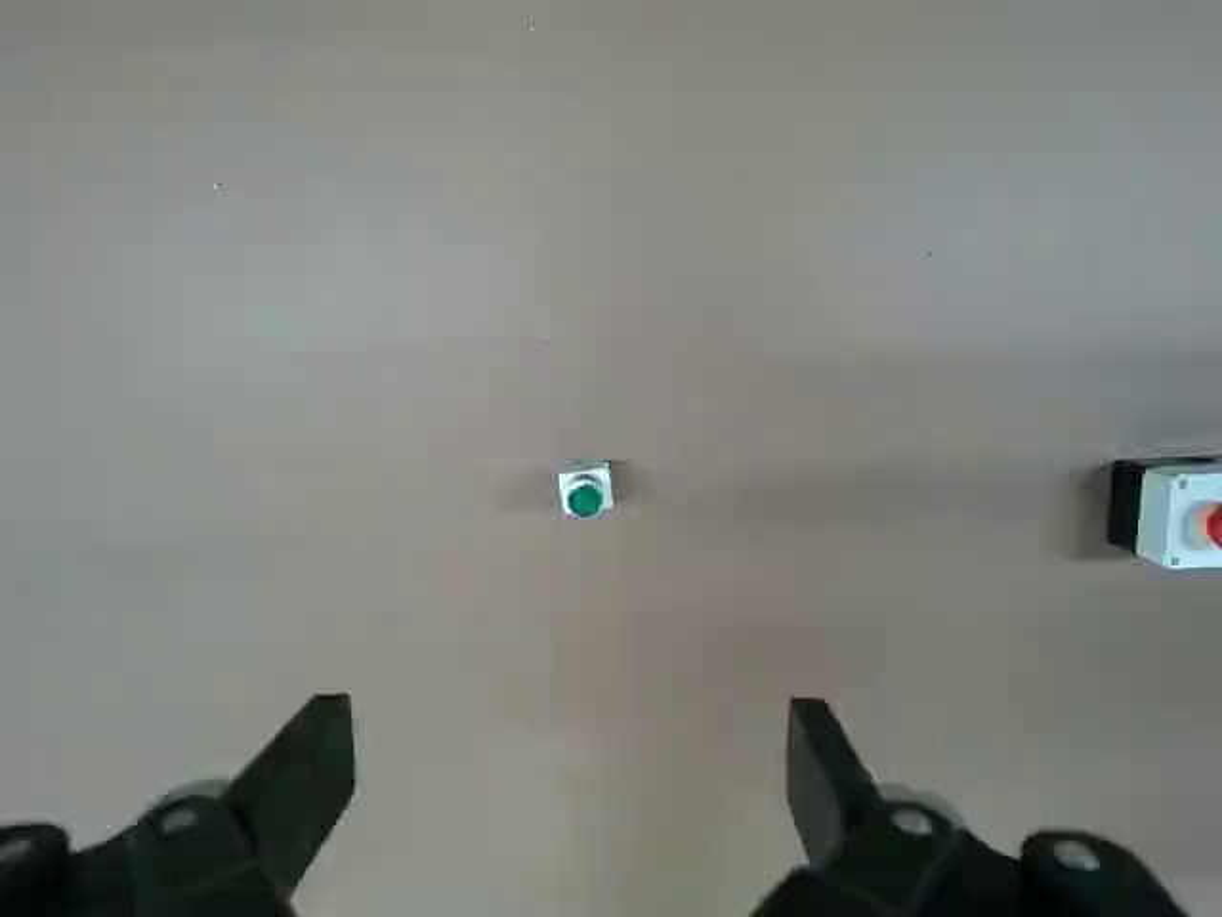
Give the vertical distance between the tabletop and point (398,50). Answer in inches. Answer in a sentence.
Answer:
Relative to the tabletop, the height of point (398,50) is 0.0 inches.
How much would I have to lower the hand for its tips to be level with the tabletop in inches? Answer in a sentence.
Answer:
The tool tip's height over the tabletop is 17.0 inches.
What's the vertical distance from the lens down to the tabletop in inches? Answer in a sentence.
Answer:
The lens's height over the tabletop is 22.7 inches.
